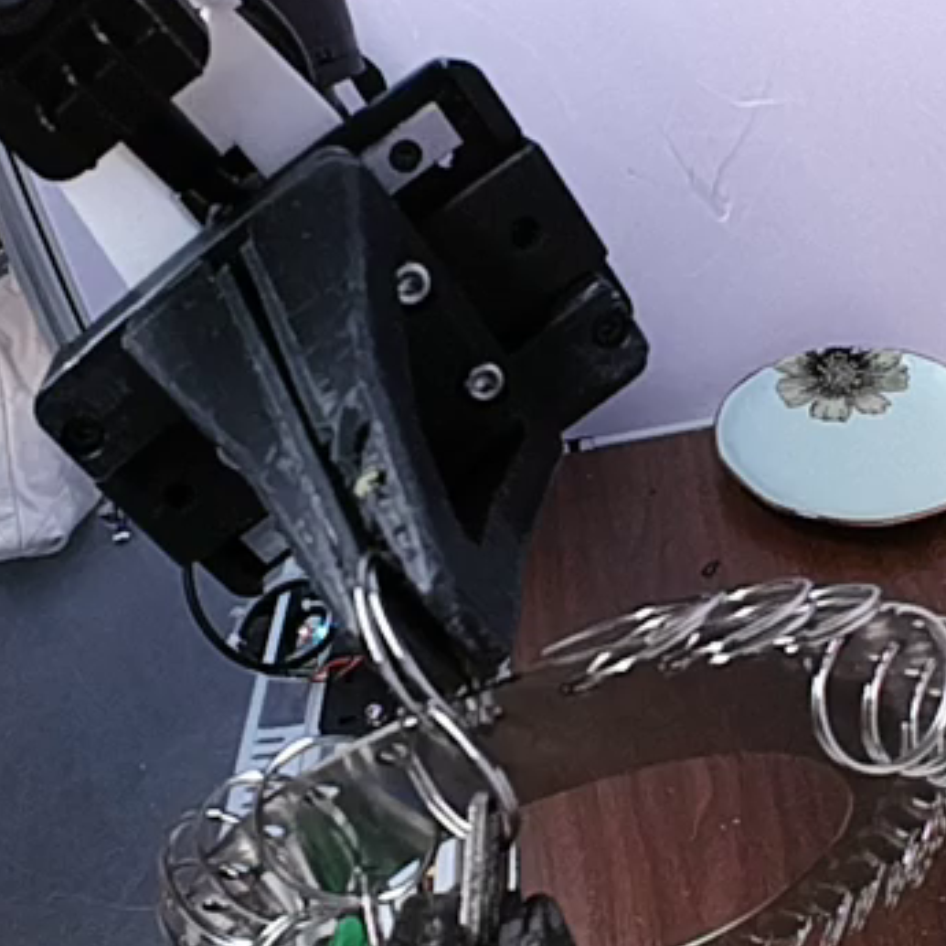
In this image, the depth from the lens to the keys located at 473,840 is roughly 4 in.
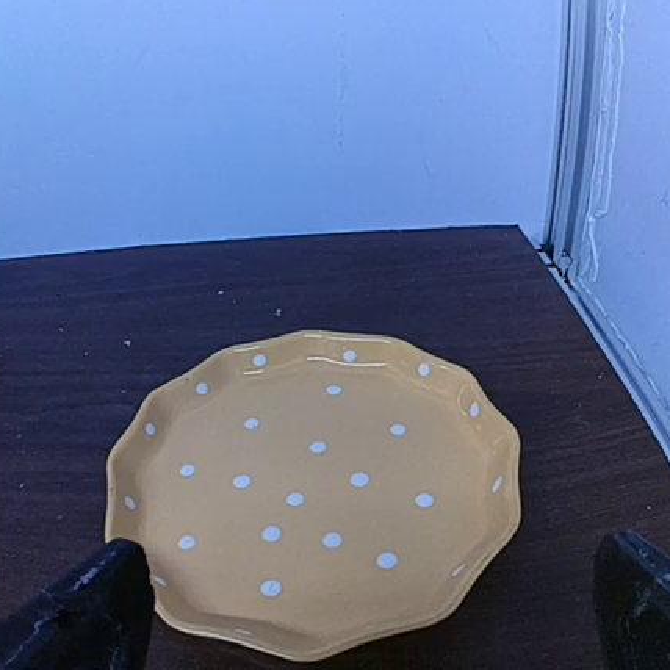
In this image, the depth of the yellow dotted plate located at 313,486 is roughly 9 in.
